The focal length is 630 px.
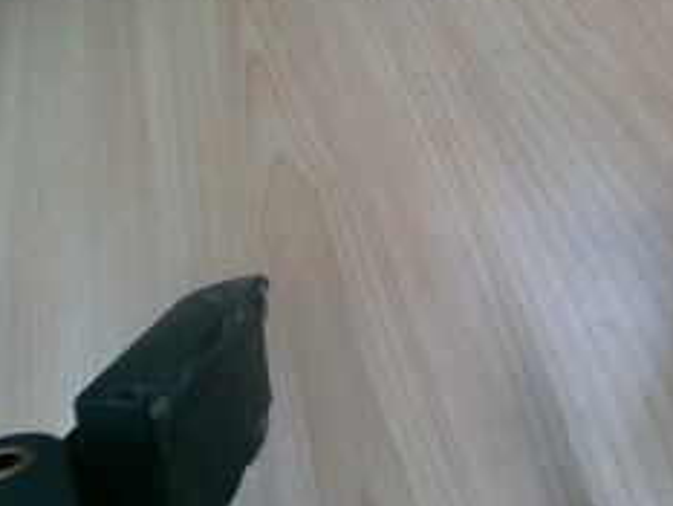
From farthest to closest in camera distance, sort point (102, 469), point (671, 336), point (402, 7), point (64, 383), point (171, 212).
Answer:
point (402, 7)
point (171, 212)
point (64, 383)
point (671, 336)
point (102, 469)

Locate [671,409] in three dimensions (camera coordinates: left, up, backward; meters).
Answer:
(-0.089, -0.041, -0.153)

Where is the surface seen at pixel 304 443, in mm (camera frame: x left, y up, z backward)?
(8, -53, -177)

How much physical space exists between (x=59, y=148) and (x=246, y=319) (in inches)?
8.17

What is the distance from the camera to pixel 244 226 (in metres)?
0.224

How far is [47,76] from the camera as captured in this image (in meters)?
0.295

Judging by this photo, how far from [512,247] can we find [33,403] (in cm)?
15.6

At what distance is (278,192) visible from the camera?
8.98 inches

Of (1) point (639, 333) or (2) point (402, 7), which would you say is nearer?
(1) point (639, 333)

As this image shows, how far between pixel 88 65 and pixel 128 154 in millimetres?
62

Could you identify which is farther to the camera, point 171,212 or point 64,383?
point 171,212

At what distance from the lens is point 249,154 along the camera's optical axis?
0.793ft

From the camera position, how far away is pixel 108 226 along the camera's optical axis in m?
0.240

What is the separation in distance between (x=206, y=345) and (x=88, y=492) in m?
0.020

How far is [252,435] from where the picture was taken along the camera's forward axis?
9.1 centimetres

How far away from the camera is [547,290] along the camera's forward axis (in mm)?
181

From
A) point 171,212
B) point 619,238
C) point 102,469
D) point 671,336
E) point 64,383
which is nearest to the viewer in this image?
point 102,469

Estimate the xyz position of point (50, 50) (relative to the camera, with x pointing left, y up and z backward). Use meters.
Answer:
(0.124, 0.089, -0.305)

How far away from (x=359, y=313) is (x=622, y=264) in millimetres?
81

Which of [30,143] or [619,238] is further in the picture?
[30,143]

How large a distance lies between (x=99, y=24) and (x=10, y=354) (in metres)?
0.160

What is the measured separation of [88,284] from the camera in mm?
228

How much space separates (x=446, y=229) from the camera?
0.202m
